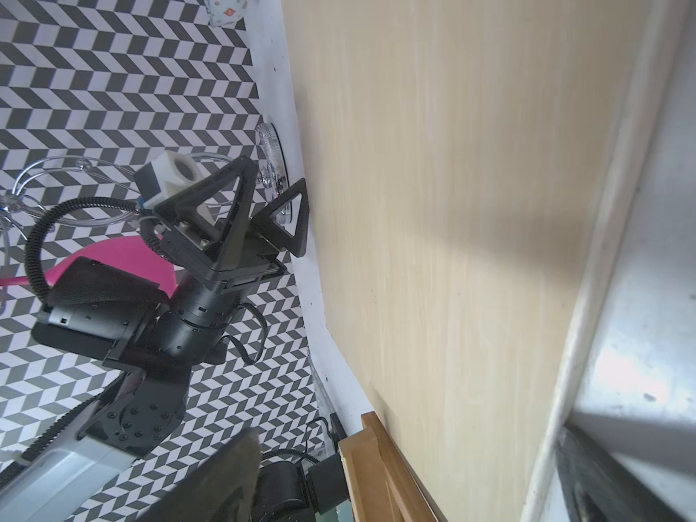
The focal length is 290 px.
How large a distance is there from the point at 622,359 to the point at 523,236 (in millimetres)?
40

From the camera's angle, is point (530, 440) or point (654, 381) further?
point (530, 440)

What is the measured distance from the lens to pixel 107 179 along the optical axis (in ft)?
1.72

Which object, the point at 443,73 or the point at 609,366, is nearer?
the point at 609,366

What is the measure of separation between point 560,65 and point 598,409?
3.54 inches

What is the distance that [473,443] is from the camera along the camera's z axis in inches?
5.04

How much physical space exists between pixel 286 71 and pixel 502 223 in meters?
0.30

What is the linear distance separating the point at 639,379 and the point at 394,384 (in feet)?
0.51

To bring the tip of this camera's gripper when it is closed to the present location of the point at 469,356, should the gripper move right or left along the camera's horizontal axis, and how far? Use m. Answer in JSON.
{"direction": "right", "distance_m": 0.041}

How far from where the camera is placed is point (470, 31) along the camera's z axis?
0.301ft

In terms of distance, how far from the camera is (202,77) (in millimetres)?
537

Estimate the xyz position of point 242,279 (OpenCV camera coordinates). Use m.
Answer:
(-0.093, 0.016, 0.277)

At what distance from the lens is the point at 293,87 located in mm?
303

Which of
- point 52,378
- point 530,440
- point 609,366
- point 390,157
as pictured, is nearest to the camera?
point 609,366

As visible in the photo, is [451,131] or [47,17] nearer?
[451,131]

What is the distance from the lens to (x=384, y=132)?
6.03 inches

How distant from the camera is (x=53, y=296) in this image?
25.6cm

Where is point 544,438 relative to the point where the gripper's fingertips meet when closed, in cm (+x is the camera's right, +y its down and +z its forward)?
(5.3, 0.2, -0.4)

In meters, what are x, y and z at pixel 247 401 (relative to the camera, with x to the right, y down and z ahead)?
(-0.227, 0.304, 0.700)

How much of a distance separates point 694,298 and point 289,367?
732 mm

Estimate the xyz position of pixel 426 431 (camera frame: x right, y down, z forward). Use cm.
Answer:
(4.9, 9.7, 17.2)

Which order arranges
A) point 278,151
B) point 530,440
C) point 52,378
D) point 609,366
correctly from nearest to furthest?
point 609,366, point 530,440, point 278,151, point 52,378

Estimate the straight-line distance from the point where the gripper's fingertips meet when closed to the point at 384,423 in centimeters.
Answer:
16.9

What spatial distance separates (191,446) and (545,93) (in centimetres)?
83.2

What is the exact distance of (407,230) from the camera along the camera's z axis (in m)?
0.15

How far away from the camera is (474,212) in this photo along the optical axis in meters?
0.10

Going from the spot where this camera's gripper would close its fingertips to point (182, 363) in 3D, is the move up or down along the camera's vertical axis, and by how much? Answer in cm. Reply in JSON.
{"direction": "down", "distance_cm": 3.9}
